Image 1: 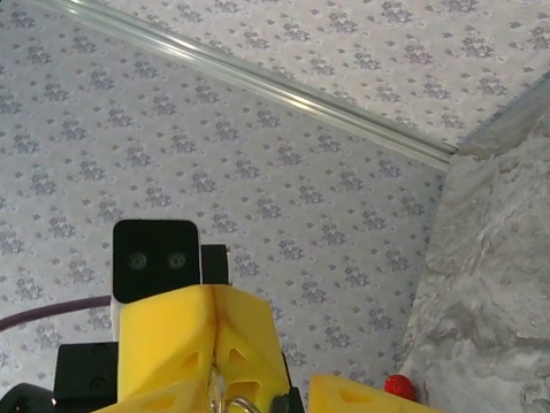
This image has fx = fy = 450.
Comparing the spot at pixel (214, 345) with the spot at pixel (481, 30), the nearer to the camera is the spot at pixel (214, 345).
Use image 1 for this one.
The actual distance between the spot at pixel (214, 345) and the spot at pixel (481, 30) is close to 68cm.
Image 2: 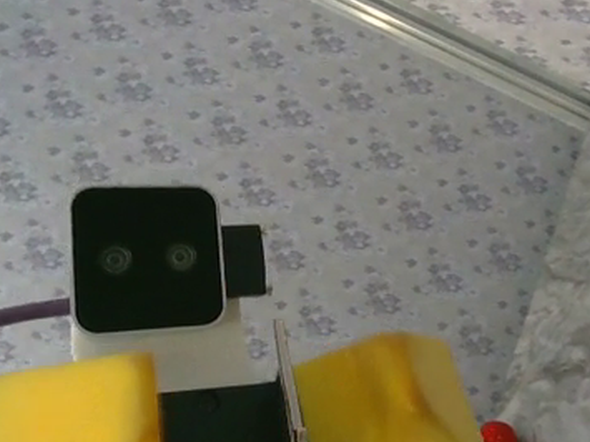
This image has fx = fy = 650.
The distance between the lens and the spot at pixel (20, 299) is 74cm.
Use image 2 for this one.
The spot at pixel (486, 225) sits 84cm from the camera.
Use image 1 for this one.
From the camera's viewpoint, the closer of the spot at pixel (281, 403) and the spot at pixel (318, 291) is the spot at pixel (281, 403).
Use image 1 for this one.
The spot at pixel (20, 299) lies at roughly 71cm from the camera.
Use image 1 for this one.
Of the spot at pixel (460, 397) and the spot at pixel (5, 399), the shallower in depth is the spot at pixel (5, 399).
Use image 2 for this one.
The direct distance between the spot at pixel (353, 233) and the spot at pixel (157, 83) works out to 31cm.
